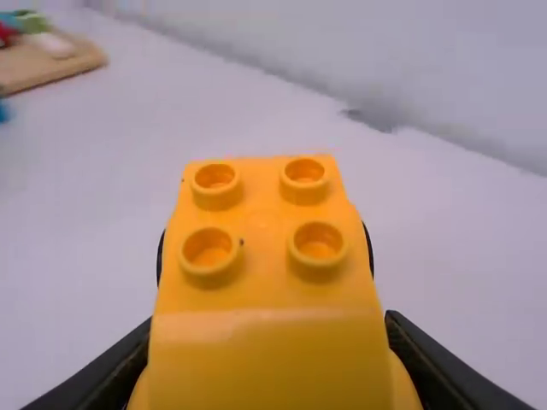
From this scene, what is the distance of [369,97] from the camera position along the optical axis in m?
0.406

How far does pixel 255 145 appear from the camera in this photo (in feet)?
1.165

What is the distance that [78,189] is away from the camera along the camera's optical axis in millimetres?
303

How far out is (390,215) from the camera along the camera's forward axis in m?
0.285

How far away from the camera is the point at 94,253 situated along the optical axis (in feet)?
0.828

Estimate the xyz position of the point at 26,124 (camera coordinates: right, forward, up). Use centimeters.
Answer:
(-28.5, 38.1, 9.7)

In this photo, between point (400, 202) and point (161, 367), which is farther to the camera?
point (400, 202)

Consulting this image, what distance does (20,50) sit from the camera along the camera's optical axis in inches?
20.40

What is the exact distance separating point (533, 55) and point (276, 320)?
1.184ft

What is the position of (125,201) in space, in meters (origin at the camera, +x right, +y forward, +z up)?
(-0.131, 0.293, 0.007)

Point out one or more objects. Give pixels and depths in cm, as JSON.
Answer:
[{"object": "taxi", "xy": [266, 291], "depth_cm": 6.4}]

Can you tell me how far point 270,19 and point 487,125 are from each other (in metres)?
0.289

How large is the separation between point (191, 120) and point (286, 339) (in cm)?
36.8

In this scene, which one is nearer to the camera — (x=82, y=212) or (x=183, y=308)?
(x=183, y=308)

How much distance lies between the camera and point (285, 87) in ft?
1.495

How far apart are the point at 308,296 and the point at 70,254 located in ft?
0.811

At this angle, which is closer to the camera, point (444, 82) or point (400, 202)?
point (400, 202)

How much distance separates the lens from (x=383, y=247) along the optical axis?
26.0 centimetres
